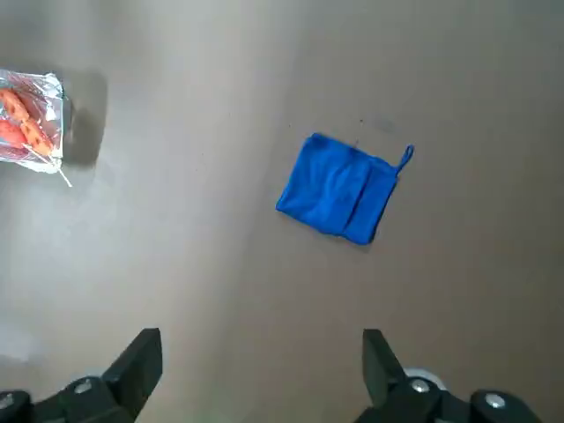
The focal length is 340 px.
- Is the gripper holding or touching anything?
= No, the gripper is open and isn't holding or touching anything.
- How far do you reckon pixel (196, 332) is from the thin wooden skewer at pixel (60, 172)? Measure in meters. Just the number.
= 0.376
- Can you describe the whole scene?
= A folded blue cloth with a small loop at one corner lies on a plain greyish surface. At the left edge, partly cut off, is a clear, shiny package with orange-red pieces inside and a thin pale stick poking out. Two black gripper fingers reach in from the bottom.
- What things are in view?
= A folded blue cloth with a loop, a clear package of orange-red pieces with a thin pale stick, and two black gripper fingers are in view on a greyish surface.
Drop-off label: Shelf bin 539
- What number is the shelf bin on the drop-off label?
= The label says shelf bin 539.
